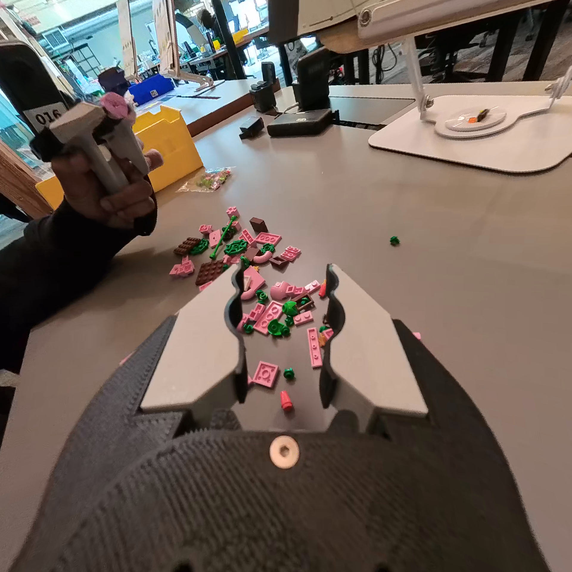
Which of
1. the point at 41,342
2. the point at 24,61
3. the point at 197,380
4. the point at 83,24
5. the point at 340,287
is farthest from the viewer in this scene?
the point at 83,24

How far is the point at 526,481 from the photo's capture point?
113 millimetres

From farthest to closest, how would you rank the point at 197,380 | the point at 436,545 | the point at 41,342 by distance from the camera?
the point at 41,342 > the point at 197,380 > the point at 436,545

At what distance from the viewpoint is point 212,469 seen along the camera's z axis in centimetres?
4.7

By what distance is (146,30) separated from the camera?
14.827ft

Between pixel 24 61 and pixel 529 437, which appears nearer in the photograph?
pixel 529 437

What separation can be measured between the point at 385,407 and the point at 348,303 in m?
0.044

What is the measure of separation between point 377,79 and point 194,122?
1574 mm

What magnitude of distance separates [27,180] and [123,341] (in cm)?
187.6

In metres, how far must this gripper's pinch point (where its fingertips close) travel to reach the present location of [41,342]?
0.342

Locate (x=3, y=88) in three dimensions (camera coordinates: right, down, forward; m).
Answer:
(-0.277, -0.193, 0.235)

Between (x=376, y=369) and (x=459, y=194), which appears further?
(x=459, y=194)

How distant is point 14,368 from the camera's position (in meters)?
0.334

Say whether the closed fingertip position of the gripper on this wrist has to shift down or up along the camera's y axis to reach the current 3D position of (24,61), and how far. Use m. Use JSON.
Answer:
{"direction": "up", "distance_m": 0.206}

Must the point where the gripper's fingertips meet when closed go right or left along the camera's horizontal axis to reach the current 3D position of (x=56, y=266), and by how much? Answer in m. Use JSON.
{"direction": "left", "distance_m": 0.300}

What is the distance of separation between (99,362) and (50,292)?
159 mm

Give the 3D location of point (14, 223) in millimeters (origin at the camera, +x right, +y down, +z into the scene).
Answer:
(-3991, -921, 3523)

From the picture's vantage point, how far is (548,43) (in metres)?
1.201

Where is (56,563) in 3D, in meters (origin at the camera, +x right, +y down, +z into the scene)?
(-0.036, 0.043, 0.038)

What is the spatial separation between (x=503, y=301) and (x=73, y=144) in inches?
14.76

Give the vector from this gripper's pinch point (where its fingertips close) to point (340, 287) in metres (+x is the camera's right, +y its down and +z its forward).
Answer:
(0.025, 0.015, -0.044)

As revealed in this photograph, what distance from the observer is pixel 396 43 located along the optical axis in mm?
2964

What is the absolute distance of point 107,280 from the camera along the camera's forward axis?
34.2 cm

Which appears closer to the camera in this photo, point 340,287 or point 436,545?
point 436,545

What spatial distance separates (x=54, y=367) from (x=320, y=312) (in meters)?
0.292

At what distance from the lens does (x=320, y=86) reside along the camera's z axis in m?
0.547

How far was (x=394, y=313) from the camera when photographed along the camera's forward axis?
0.185 meters
